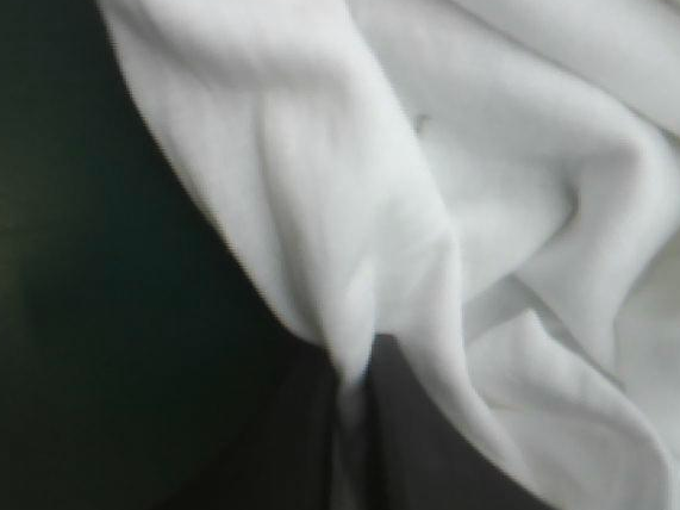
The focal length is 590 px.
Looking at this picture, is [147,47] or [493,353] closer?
[147,47]

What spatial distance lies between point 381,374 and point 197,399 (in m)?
0.048

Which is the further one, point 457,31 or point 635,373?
point 635,373

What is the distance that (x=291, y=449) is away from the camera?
7.8 centimetres

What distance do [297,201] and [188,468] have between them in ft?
0.221

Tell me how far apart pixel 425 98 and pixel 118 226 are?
0.063 meters

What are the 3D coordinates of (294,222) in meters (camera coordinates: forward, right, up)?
(0.106, -0.008, 0.006)

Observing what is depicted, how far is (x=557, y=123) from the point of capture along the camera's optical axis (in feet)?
0.346

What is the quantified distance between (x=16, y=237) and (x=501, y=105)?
0.093 meters

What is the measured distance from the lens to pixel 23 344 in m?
0.118

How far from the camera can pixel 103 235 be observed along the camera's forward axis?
0.113 meters

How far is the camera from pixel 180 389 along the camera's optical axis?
12.6 cm

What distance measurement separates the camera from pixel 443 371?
0.122m

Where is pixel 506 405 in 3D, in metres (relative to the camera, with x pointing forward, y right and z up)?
(0.134, 0.037, -0.034)

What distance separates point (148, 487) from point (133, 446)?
1.1 cm

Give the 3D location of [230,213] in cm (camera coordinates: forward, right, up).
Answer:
(10.6, -2.0, 0.7)

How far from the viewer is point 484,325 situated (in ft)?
0.422

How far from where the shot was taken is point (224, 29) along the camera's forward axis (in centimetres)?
9.4

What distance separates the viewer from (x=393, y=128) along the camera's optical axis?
0.350ft

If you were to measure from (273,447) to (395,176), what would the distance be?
0.053 m
